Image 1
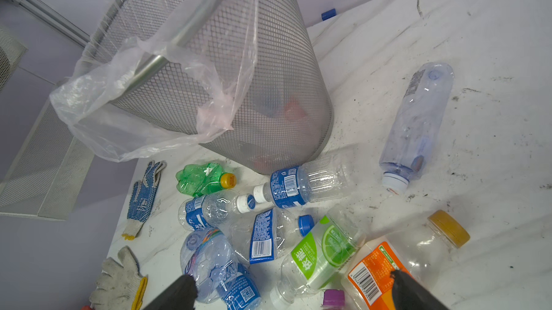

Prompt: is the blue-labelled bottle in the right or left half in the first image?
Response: right

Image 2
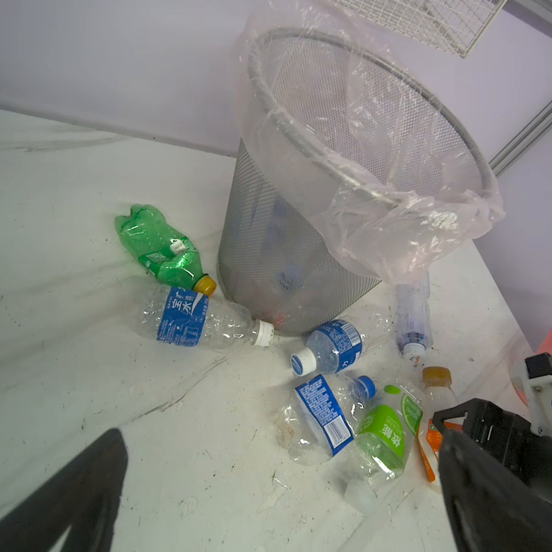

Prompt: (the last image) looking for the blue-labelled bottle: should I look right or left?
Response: left

